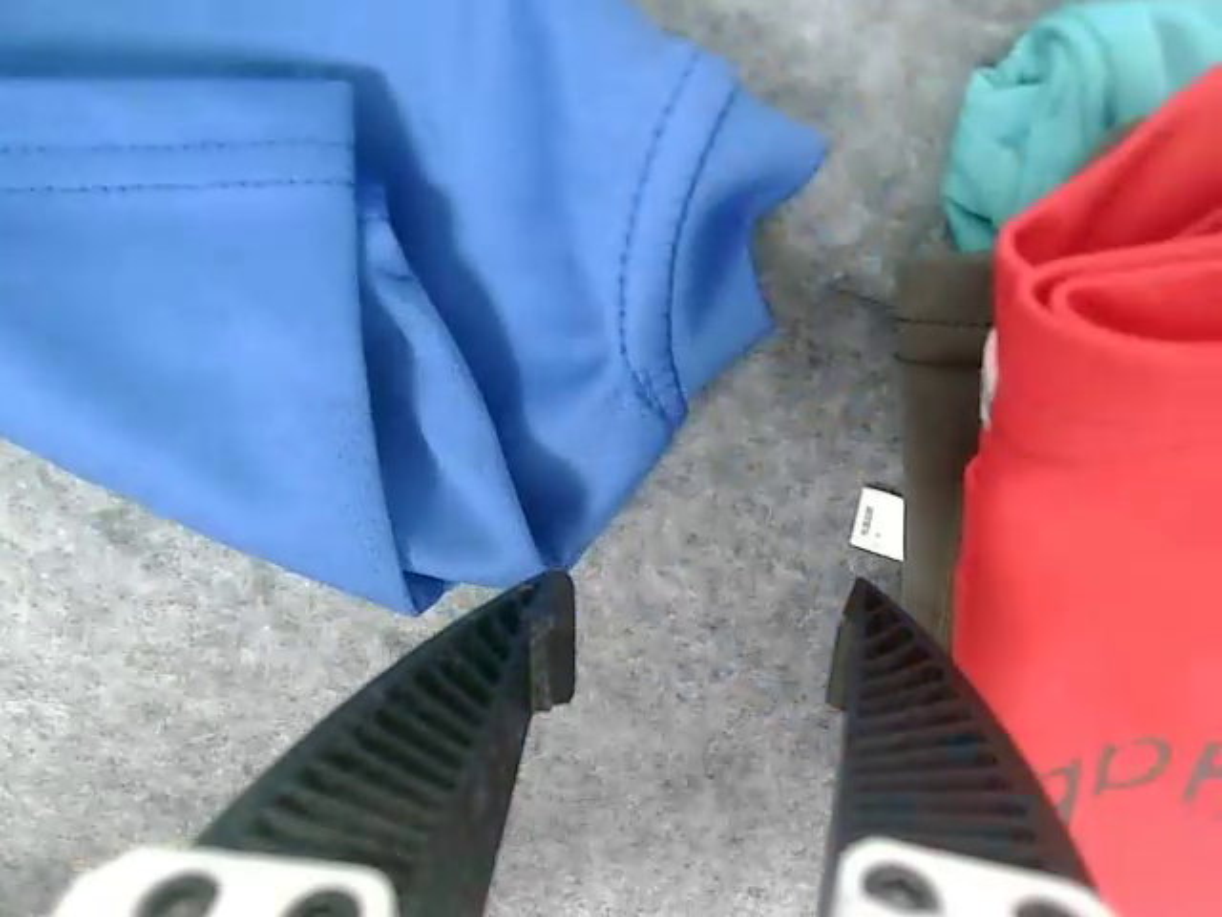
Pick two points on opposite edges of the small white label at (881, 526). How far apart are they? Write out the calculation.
True span ≈ 1.4 cm
Endpoints: (876, 552), (889, 491)
Apparent span = √((889 - 876)² + (552 - 491)²) = 62 px
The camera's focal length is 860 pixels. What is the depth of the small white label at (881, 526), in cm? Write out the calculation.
Depth = focal length × true span / apparent span = 860 × 1.4 / 62 = 19.4 cm
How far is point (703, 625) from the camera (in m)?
0.198
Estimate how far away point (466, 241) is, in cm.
16.1
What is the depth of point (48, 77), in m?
0.148
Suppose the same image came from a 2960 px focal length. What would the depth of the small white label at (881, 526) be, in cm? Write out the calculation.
Depth = focal length × true span / apparent span = 2960 × 1.4 / 62 = 66.8 cm
